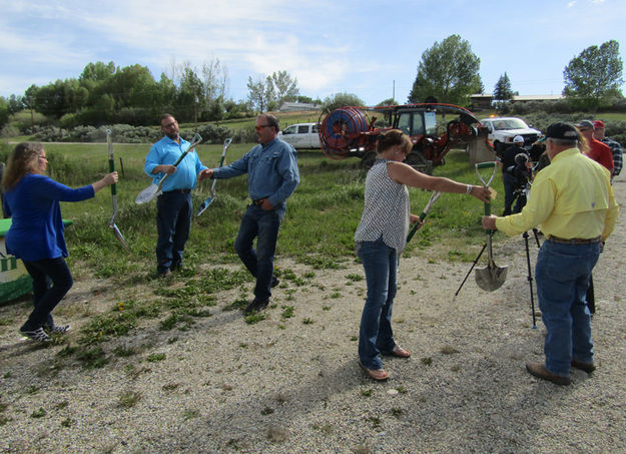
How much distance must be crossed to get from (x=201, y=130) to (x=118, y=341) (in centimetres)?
3283

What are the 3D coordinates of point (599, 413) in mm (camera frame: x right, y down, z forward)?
(1996, 1298, 2969)

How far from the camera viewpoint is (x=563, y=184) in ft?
9.90

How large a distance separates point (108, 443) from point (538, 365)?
10.5ft

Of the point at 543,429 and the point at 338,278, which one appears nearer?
the point at 543,429

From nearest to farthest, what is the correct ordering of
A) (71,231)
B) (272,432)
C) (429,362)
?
1. (272,432)
2. (429,362)
3. (71,231)

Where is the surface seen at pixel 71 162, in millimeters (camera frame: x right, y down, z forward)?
(-8418, -2236, 14859)

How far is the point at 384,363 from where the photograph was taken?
3.69m

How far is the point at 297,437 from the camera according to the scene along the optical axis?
2770mm

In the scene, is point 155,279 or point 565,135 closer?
point 565,135

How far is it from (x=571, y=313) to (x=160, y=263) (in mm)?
4821

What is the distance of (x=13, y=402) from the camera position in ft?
10.4

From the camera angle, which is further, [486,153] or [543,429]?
[486,153]

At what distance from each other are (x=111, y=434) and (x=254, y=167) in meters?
2.89

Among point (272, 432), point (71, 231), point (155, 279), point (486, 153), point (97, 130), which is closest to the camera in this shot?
point (272, 432)

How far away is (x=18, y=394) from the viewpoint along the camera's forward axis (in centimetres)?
325

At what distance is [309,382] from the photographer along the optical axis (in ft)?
11.1

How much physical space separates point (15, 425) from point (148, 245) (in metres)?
4.45

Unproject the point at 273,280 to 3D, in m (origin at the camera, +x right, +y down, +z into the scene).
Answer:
(-0.51, 0.70, 5.61)

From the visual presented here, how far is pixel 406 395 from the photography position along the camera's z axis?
3.22m

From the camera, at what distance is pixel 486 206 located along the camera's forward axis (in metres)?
3.79

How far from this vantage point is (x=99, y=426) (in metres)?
2.89

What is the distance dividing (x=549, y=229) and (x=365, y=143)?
13739 mm
